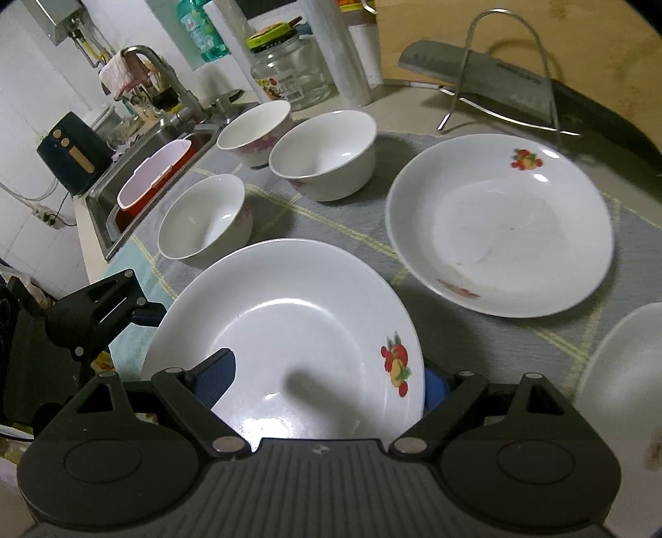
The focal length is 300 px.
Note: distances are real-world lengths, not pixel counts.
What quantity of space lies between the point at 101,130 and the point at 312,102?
3.982 feet

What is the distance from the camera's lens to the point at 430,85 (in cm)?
35.2

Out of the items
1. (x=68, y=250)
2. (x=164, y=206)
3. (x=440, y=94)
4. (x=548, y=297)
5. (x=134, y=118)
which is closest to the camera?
(x=548, y=297)

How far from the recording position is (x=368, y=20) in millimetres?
314

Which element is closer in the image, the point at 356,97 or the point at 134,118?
the point at 356,97

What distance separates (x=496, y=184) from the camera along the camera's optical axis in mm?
228

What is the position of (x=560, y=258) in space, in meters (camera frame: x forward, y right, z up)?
(0.174, 0.174, 0.018)

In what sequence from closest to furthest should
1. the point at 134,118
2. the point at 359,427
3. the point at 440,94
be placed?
the point at 359,427
the point at 440,94
the point at 134,118

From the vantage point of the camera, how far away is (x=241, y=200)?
26.9 centimetres

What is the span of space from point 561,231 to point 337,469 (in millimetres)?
239

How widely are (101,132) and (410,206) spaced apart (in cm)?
146.5

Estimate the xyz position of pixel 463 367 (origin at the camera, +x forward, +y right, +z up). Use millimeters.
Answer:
(175, 90, -54)

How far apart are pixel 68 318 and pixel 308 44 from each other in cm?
47.8

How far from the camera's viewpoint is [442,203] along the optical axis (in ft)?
0.784

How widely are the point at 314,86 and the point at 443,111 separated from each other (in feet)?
0.704

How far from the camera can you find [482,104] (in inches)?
10.52

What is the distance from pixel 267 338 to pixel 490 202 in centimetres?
20.5

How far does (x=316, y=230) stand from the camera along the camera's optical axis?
28.4 cm

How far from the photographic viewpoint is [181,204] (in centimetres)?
31.3

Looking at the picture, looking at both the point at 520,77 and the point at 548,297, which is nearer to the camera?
the point at 548,297

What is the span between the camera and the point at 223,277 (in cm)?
18.0

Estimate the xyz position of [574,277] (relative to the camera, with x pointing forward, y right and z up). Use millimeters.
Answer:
(151, 166, 3)
